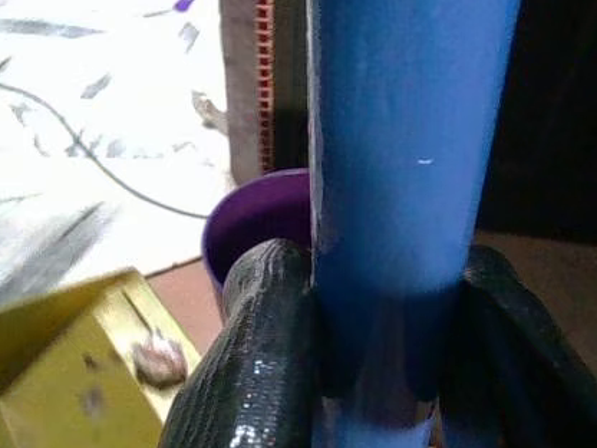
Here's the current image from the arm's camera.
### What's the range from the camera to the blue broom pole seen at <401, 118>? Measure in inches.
About 2.5 in

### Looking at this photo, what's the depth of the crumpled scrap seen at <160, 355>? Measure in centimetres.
About 67.9 cm

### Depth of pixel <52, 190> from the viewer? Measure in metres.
About 1.245 m

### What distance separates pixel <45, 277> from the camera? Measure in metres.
About 1.076 m

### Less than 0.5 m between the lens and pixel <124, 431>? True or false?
False

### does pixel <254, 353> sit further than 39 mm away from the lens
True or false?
True

